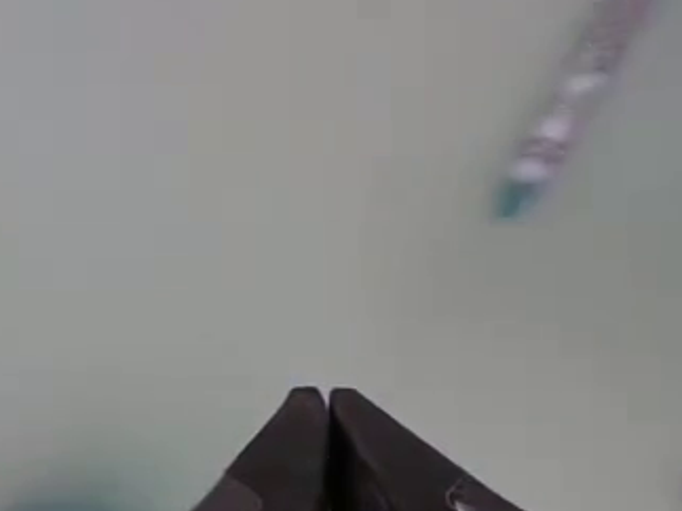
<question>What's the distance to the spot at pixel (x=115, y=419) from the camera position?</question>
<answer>25.1 cm.</answer>
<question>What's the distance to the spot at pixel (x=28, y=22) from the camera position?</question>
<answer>23.6 cm.</answer>
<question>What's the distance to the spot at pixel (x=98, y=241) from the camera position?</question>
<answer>24.2 cm.</answer>
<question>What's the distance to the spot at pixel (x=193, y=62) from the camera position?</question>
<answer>22.3 cm.</answer>
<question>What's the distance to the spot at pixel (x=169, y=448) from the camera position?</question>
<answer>24.6 cm.</answer>
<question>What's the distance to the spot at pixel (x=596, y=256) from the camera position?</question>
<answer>20.1 cm.</answer>
